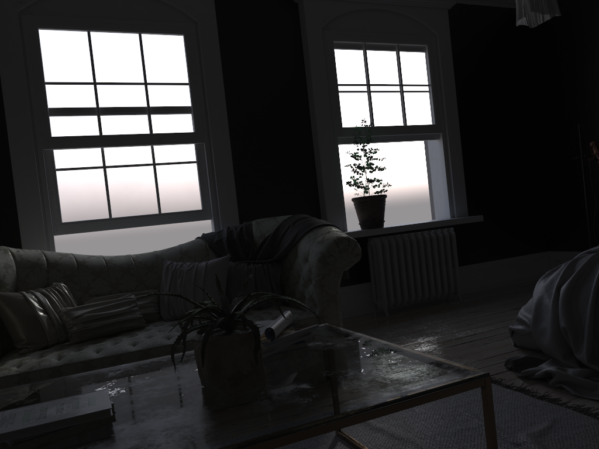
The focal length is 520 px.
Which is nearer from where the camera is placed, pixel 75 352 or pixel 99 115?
pixel 75 352

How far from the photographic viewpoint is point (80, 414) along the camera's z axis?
4.73 ft

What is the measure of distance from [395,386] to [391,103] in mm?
4632

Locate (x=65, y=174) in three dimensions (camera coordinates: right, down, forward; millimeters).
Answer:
(-1996, -516, 4431)

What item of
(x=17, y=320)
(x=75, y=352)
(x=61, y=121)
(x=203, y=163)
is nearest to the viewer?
(x=75, y=352)

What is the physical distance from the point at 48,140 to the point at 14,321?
1702 mm

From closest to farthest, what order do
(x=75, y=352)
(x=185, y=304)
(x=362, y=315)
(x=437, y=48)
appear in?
(x=75, y=352)
(x=185, y=304)
(x=362, y=315)
(x=437, y=48)

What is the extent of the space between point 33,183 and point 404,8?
4.21 meters

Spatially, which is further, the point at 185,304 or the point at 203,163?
the point at 203,163

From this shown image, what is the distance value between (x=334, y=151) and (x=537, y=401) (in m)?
3.29

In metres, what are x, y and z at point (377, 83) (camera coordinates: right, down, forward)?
(0.84, -1.64, 5.64)

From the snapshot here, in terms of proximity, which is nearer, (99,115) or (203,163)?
(99,115)

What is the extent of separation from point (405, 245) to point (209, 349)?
160 inches

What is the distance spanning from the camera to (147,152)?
4706mm

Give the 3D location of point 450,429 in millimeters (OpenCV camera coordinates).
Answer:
(723, 938, 2491)

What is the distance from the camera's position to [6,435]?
4.48 ft

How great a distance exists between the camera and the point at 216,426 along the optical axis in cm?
138

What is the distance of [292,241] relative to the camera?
13.1 feet

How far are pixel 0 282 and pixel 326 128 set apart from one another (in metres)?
3.26

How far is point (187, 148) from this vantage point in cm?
485

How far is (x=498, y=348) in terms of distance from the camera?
12.4 ft

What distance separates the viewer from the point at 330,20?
17.6 feet

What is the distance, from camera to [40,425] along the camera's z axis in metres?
1.39
